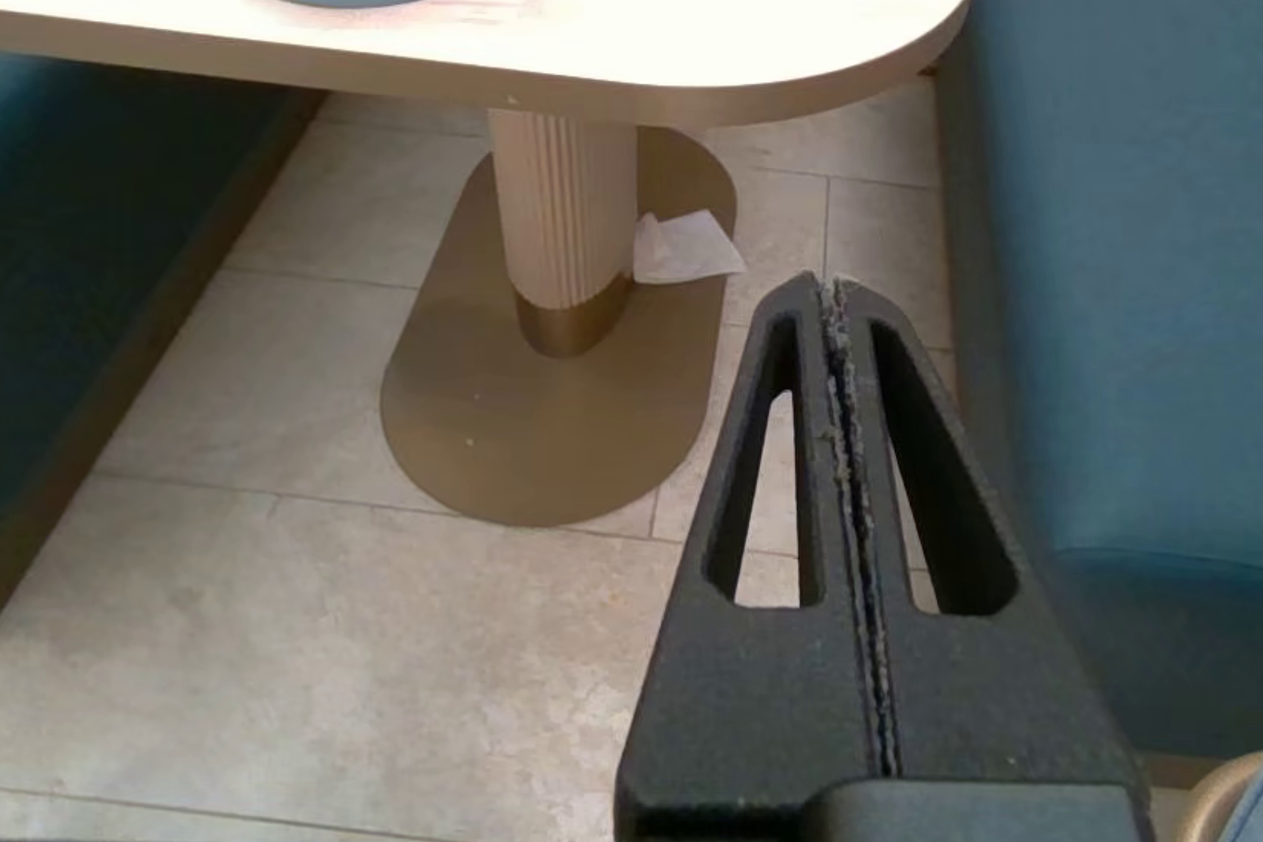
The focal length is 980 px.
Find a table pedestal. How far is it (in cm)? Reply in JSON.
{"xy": [551, 361], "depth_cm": 117.8}
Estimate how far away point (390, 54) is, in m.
0.388
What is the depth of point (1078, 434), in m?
0.662
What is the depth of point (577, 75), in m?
0.384
